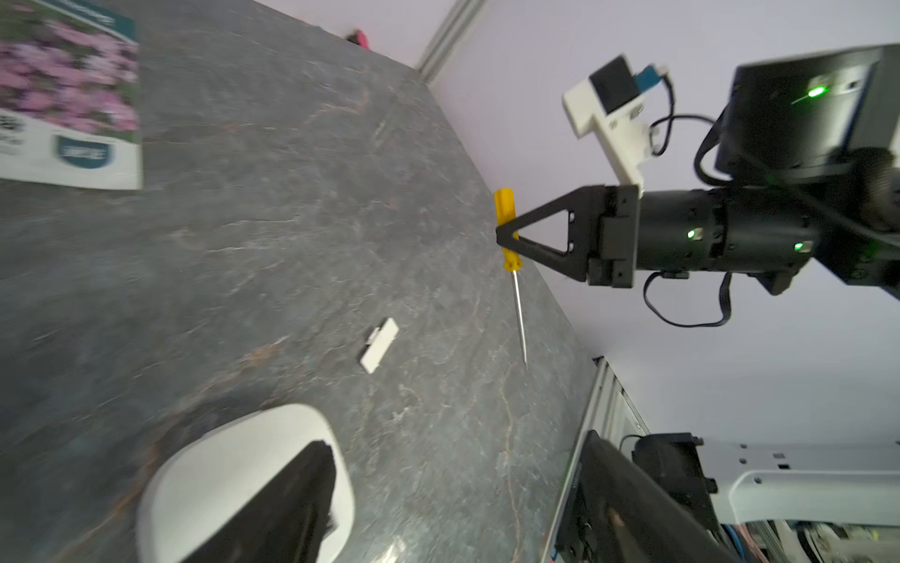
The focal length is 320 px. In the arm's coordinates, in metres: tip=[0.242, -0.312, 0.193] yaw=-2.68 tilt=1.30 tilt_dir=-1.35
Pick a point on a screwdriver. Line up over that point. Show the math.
Screwdriver: pixel (503, 210)
Going straight down, the gripper lands at: (265, 520)
Gap right in the picture ≈ 0.059 m
Gap up in the picture ≈ 0.174 m
Picture right, in the arm's axes = (cos(yaw), sin(yaw)) = (cos(-2.68), sin(-2.68)) = (-0.895, -0.445)
Picture up, in the arm's axes = (-sin(yaw), cos(yaw)) = (0.445, -0.895)
Move = gap right × picture right + gap up × picture up = 0.059 × (-0.895, -0.445) + 0.174 × (0.445, -0.895) = (0.025, -0.182) m
Target = tip + move = (0.242, -0.312) + (0.025, -0.182) = (0.267, -0.494) m
Length of the move = √(0.025² + (-0.182)²) = 0.184 m
Lined up already (within 0.02 m)? 0.184 ≥ 0.02, so no
